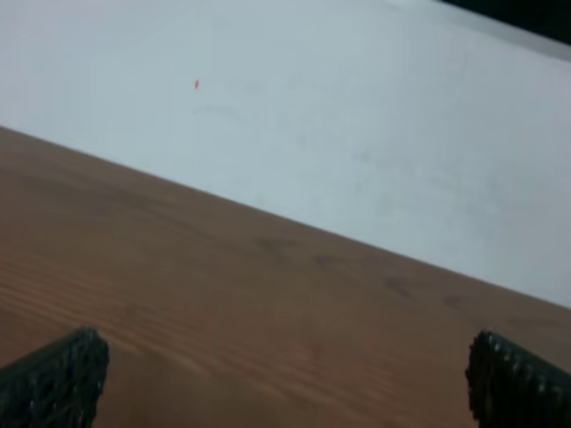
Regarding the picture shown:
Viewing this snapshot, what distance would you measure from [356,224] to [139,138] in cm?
38.0

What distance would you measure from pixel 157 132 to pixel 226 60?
161mm

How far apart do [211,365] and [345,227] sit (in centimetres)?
36.6

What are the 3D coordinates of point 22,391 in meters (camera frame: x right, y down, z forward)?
(-0.048, 0.032, 0.070)

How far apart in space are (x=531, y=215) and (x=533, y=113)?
164mm

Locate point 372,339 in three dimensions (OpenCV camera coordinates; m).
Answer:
(0.101, 0.145, 0.446)

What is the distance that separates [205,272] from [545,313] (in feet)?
1.84

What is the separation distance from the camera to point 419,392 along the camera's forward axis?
391mm

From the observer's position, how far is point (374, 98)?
1.855 ft

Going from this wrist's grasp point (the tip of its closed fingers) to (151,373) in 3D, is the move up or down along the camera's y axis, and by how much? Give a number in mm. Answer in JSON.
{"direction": "down", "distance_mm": 99}

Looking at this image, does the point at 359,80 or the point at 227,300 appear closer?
the point at 227,300

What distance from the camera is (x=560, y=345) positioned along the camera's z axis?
557mm

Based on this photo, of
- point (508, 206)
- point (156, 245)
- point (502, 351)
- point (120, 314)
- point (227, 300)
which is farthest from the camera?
point (508, 206)

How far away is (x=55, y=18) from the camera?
1.855 ft

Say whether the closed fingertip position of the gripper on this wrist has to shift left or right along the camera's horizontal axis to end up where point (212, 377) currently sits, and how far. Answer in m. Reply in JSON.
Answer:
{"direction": "left", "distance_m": 0.064}

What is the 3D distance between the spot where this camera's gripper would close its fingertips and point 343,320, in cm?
38.3

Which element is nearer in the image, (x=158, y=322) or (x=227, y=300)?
(x=158, y=322)

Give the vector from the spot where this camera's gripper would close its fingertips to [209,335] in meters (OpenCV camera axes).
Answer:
(-0.074, 0.085, 0.282)

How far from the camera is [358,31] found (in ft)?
1.75

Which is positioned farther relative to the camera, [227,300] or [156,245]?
[156,245]

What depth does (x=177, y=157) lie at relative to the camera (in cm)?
63.2

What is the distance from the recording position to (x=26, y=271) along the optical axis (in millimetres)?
380

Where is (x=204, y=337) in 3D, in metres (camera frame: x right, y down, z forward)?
(-0.079, 0.119, 0.374)

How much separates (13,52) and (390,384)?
70.0 centimetres

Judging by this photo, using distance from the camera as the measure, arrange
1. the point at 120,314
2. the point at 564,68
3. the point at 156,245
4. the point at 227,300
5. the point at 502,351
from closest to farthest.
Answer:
the point at 502,351
the point at 120,314
the point at 227,300
the point at 156,245
the point at 564,68

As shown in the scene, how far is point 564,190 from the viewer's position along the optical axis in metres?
0.59

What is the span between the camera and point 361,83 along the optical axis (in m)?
0.56
